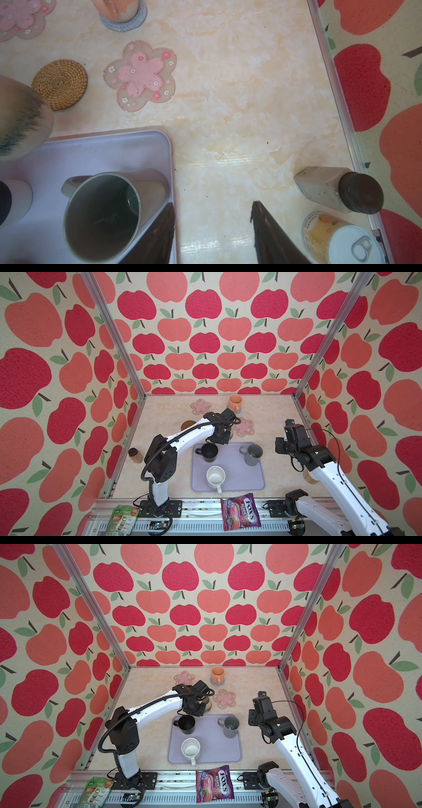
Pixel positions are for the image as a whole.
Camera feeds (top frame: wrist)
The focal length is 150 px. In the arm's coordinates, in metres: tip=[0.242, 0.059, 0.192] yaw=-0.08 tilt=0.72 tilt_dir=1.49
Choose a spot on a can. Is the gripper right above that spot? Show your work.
Can: pixel (342, 237)
Spot straight below the gripper: (211, 182)
Gap right in the picture ≈ 0.177 m
Gap up in the picture ≈ -0.063 m
Picture right, in the arm's axes = (cos(yaw), sin(yaw)) = (cos(-0.08), sin(-0.08)) = (0.997, -0.080)
Picture up, in the arm's axes = (-sin(yaw), cos(yaw)) = (0.080, 0.997)
Move = gap right × picture right + gap up × picture up = 0.177 × (0.997, -0.080) + (-0.063) × (0.080, 0.997) = (0.171, -0.077) m
Target = tip + move = (0.242, 0.059) + (0.171, -0.077) = (0.413, -0.018) m
Distance to move = √(0.171² + (-0.077)²) = 0.188 m
Lined up (within 0.02 m)? 0.188 ≥ 0.02, so no
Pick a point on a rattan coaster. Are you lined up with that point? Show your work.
Rattan coaster: pixel (60, 84)
Spot straight below the gripper: (211, 182)
Gap right in the picture ≈ -0.310 m
Gap up in the picture ≈ 0.181 m
Picture right, in the arm's axes = (cos(yaw), sin(yaw)) = (cos(-0.08), sin(-0.08)) = (0.997, -0.080)
Picture up, in the arm's axes = (-sin(yaw), cos(yaw)) = (0.080, 0.997)
Move = gap right × picture right + gap up × picture up = -0.310 × (0.997, -0.080) + 0.181 × (0.080, 0.997) = (-0.295, 0.205) m
Target = tip + move = (0.242, 0.059) + (-0.295, 0.205) = (-0.053, 0.264) m
Distance to move = √((-0.295)² + 0.205²) = 0.359 m
Lined up (within 0.02 m)? 0.359 ≥ 0.02, so no
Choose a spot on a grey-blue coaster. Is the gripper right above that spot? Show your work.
Grey-blue coaster: pixel (126, 24)
Spot straight below the gripper: (211, 182)
Gap right in the picture ≈ -0.193 m
Gap up in the picture ≈ 0.320 m
Picture right, in the arm's axes = (cos(yaw), sin(yaw)) = (cos(-0.08), sin(-0.08)) = (0.997, -0.080)
Picture up, in the arm's axes = (-sin(yaw), cos(yaw)) = (0.080, 0.997)
Move = gap right × picture right + gap up × picture up = -0.193 × (0.997, -0.080) + 0.320 × (0.080, 0.997) = (-0.167, 0.334) m
Target = tip + move = (0.242, 0.059) + (-0.167, 0.334) = (0.075, 0.393) m
Distance to move = √((-0.167)² + 0.334²) = 0.373 m
Lined up (within 0.02 m)? 0.373 ≥ 0.02, so no
